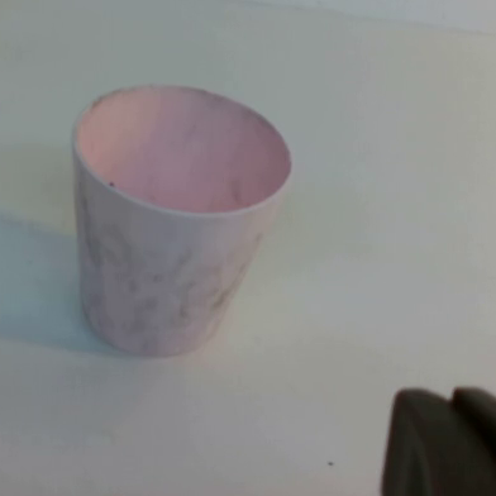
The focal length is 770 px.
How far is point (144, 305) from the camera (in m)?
0.28
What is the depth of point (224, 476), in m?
0.27
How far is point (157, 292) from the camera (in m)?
0.27
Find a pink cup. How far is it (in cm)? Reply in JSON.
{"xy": [184, 168], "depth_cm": 31.4}
